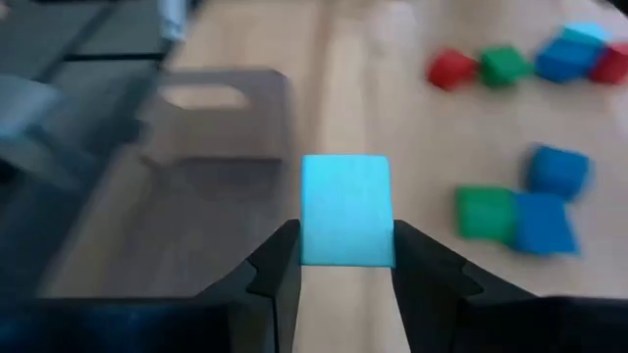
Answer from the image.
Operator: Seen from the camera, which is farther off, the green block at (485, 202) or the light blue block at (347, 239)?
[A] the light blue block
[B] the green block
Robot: B
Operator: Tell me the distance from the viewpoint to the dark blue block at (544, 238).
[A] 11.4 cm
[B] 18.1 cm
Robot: B
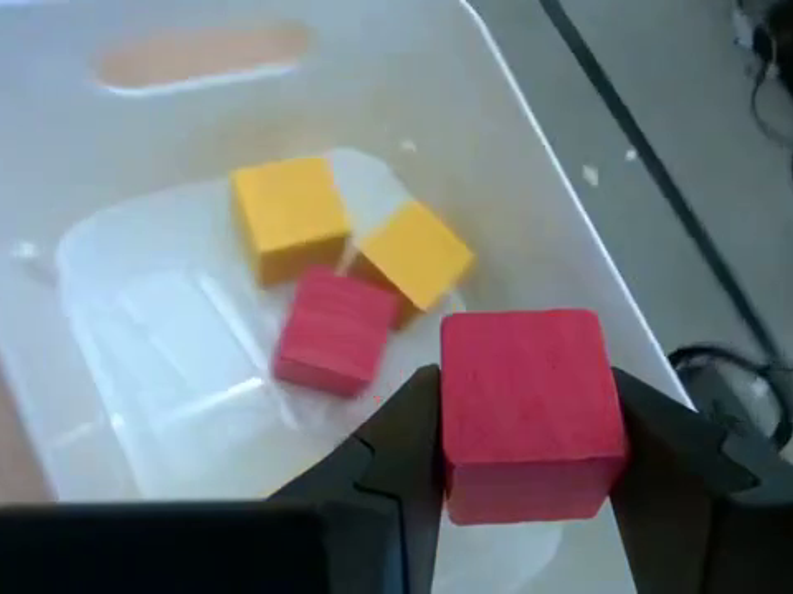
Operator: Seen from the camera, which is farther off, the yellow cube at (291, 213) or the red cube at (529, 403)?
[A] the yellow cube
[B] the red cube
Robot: A
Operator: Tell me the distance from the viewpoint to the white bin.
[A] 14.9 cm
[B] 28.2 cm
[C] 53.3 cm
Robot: A
